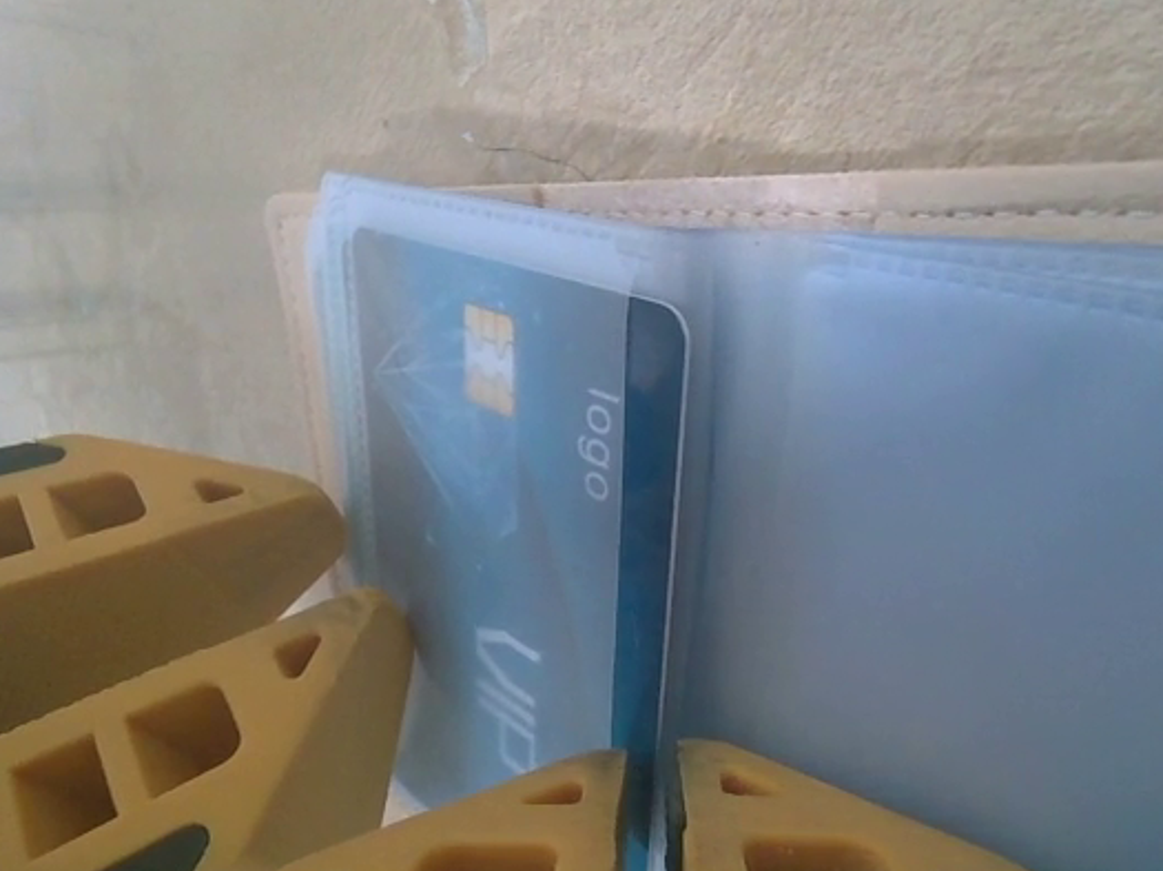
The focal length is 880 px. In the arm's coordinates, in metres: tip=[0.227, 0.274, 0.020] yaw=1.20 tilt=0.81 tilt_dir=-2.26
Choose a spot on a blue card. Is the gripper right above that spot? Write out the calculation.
Blue card: at (510, 550)
Going straight down, the gripper lands at: (677, 771)
Error right in the picture ~ -0.027 m
Error up in the picture ~ 0.020 m
Picture right, in the arm's axes = (cos(yaw), sin(yaw)) = (cos(1.20), sin(1.20)) = (0.362, 0.932)
Picture up, in the arm's axes = (-sin(yaw), cos(yaw)) = (-0.932, 0.362)
Move = error right * picture right + error up * picture up = -0.027 * (0.362, 0.932) + 0.020 * (-0.932, 0.362) = (-0.028, -0.018) m
New position = tip + move = (0.227, 0.274) + (-0.028, -0.018) = (0.199, 0.256) m
Length of the move = sqrt((-0.028)**2 + (-0.018)**2) = 0.033 m
Lined up (within 0.02 m)? 0.033 >= 0.02, so no
